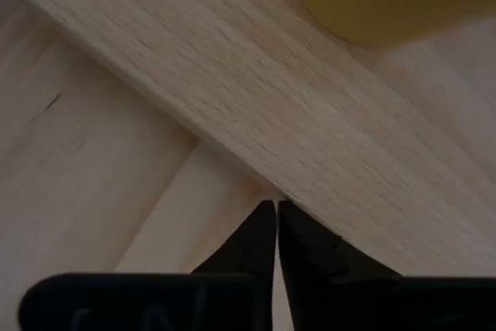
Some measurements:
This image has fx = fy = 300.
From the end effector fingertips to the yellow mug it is 8 centimetres.
